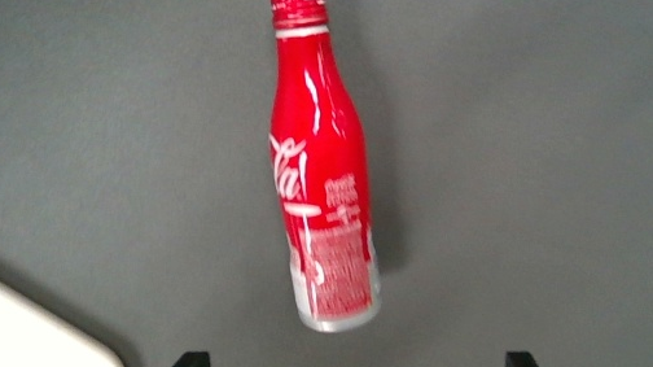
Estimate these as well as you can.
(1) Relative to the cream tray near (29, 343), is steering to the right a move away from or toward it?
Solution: Away from.
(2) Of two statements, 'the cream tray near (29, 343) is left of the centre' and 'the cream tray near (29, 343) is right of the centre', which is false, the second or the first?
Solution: The second.
